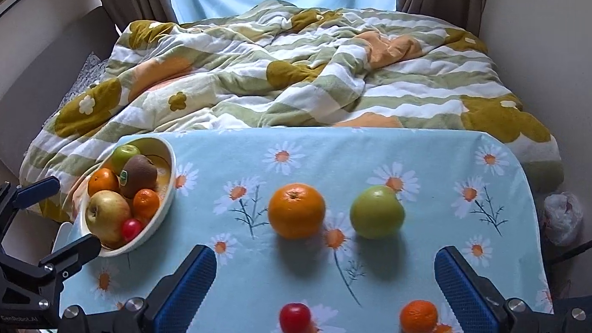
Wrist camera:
Q1. Which is safer from a crop that removes the bottom part of the photo, the green fruit at pixel <377, 213> or the cherry tomato at pixel <295, 315>?
Options: the cherry tomato | the green fruit
A1. the green fruit

Q2. If this photo were rotated 180 degrees, which would then sit nearer the top edge, the orange at pixel <295, 206> or the cherry tomato at pixel <295, 315>?
Options: the orange | the cherry tomato
A2. the cherry tomato

